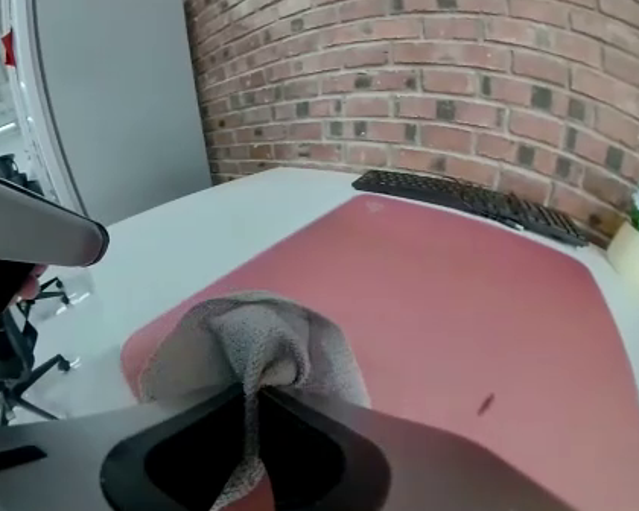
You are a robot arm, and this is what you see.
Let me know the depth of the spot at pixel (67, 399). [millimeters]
78 mm.
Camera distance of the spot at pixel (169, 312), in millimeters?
163 mm.
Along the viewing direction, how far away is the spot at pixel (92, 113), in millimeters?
376 mm.
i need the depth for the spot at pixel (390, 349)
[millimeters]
151 mm.
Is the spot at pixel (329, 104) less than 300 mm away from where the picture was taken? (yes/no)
No.
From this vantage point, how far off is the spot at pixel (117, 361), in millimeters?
115 mm.
